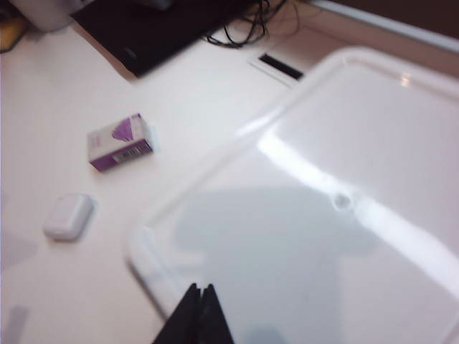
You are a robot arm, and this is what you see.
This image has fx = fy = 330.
The estimated depth of the box from the camera is 16.1 in.
The camera sees the case at a depth of 14.3 in.
Measured across, the case comes to 1.6 in.
In the real scene, the box located at (119, 141) and the case located at (68, 216) are separated by 4.2 in, point to point.
